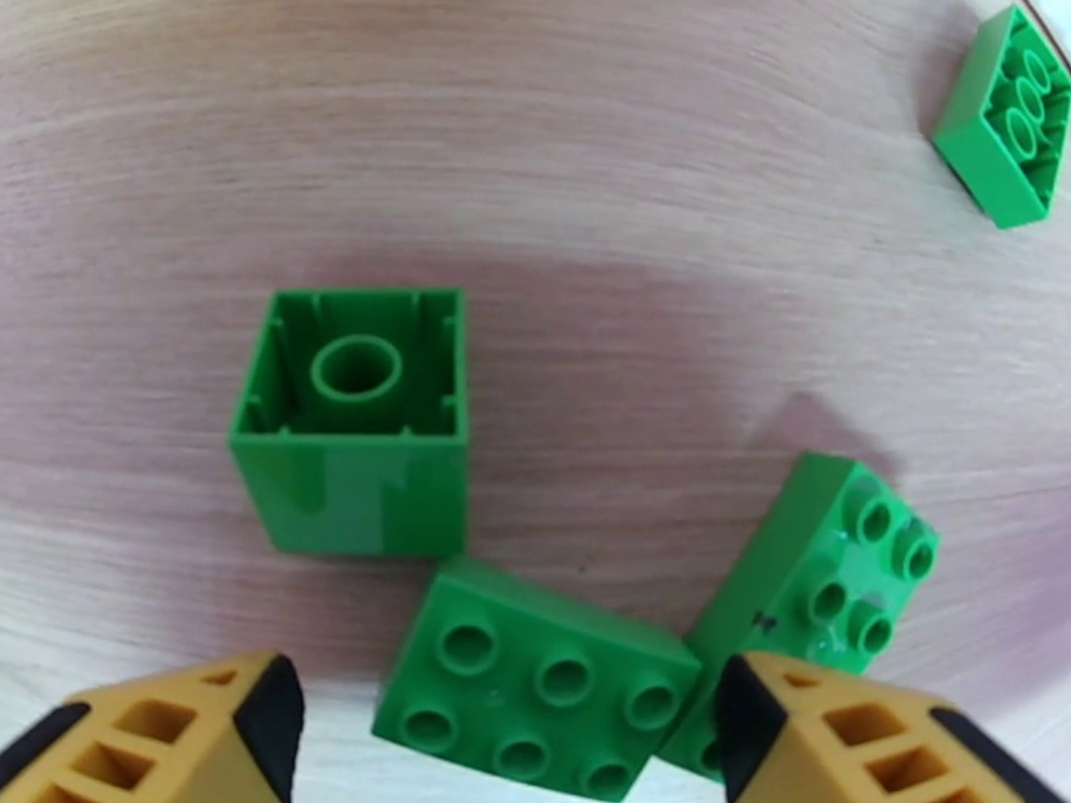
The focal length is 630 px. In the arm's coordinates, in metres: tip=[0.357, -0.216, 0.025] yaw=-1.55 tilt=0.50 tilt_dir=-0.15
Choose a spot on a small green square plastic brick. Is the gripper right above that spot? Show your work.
Small green square plastic brick: pixel (526, 685)
Spot straight below the gripper: (519, 689)
Offset right in the picture ~ 0.001 m
Offset up in the picture ~ 0.002 m
Picture right, in the arm's axes = (cos(yaw), sin(yaw)) = (cos(-1.55), sin(-1.55)) = (0.021, -1.000)
Picture up, in the arm's axes = (-sin(yaw), cos(yaw)) = (1.000, 0.021)
Move = offset right * picture right + offset up * picture up = 0.001 * (0.021, -1.000) + 0.002 * (1.000, 0.021) = (0.002, -0.001) m
New position = tip + move = (0.357, -0.216) + (0.002, -0.001) = (0.359, -0.217) m
Distance to move = sqrt(0.002**2 + (-0.001)**2) = 0.002 m
Lined up (within 0.02 m)? 0.002 < 0.02, so yes
